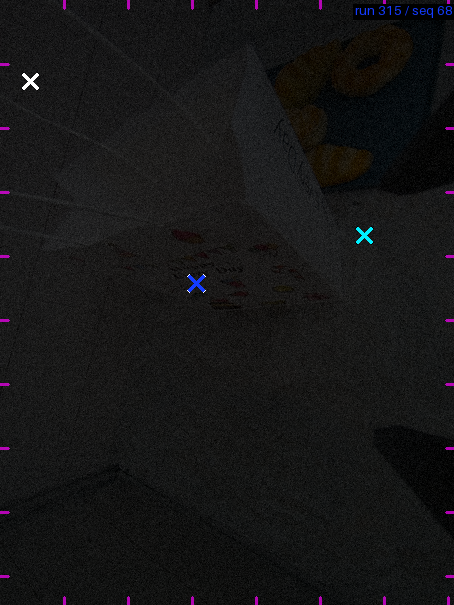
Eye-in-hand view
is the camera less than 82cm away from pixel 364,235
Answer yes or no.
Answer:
yes
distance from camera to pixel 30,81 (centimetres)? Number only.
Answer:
41.7
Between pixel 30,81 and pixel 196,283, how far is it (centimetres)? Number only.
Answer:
41.6
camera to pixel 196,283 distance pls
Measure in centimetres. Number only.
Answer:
31.5
